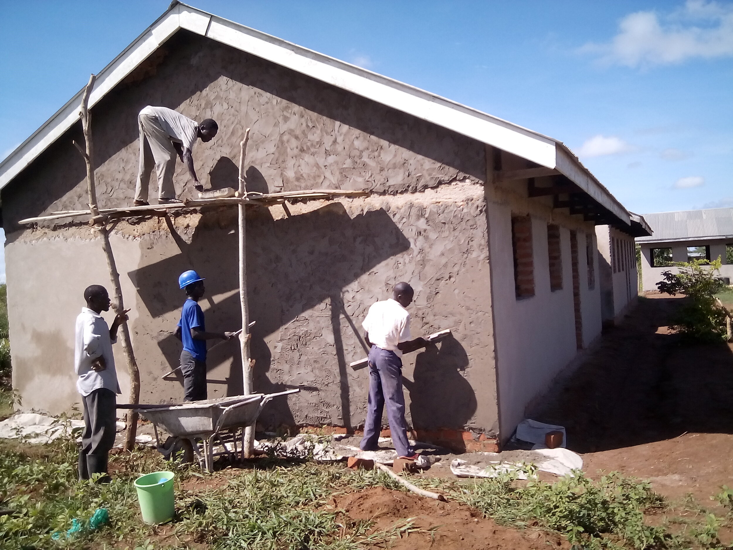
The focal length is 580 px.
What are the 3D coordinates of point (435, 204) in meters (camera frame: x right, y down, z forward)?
(0.68, -0.70, 5.73)

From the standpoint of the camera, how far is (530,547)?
341 centimetres

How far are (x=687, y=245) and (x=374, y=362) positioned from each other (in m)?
30.4

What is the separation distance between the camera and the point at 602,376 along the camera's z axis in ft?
31.2

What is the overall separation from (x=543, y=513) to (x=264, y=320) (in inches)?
143

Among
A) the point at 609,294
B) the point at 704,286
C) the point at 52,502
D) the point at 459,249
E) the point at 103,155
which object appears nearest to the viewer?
the point at 52,502

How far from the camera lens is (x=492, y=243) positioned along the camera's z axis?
5.73 metres

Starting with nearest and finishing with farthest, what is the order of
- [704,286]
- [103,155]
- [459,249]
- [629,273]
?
1. [459,249]
2. [103,155]
3. [704,286]
4. [629,273]

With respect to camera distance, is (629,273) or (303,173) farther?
(629,273)

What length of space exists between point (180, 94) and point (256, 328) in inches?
118

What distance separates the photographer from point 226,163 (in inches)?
264

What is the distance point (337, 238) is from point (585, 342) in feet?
23.5

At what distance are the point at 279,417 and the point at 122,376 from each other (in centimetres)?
221

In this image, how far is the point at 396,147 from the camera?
19.4 ft

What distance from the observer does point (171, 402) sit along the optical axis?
689 cm

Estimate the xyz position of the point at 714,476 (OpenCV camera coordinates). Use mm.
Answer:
(2998, 1740, 5016)

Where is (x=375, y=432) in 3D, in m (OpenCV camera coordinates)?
(0.08, 1.52, 5.60)

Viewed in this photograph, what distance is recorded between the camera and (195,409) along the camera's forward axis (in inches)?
190

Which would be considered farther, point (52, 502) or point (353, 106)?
point (353, 106)

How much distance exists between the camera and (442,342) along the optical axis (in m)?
5.71

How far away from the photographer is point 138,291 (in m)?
7.06

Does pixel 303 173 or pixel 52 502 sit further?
pixel 303 173

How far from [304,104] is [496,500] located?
14.5ft
